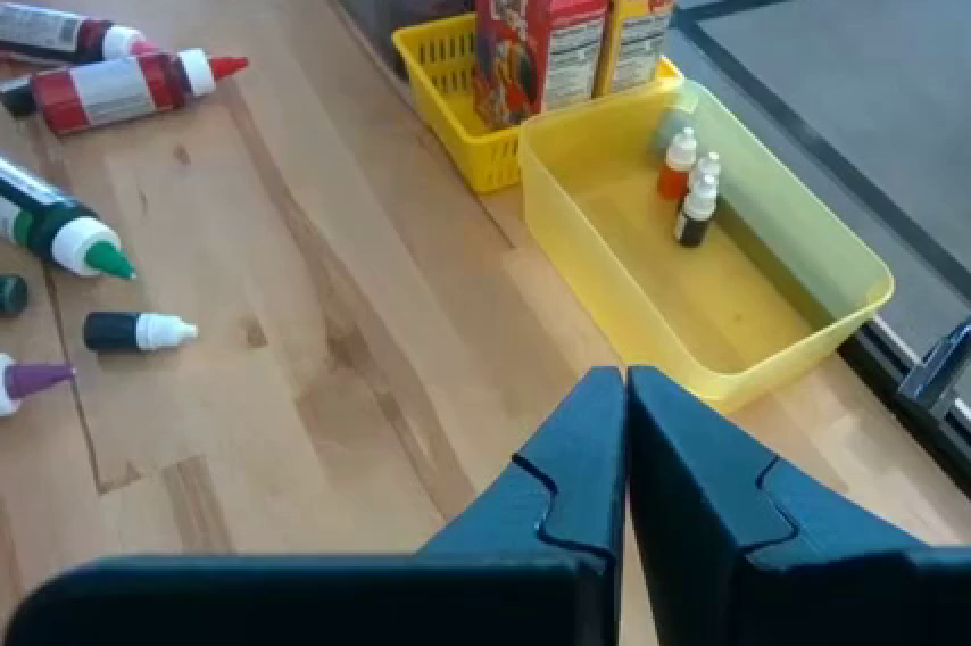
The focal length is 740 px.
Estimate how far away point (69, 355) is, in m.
0.352
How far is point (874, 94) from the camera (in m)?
2.033
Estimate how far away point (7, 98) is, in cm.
43.2
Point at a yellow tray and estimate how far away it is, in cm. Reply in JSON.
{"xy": [719, 296], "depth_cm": 42.6}
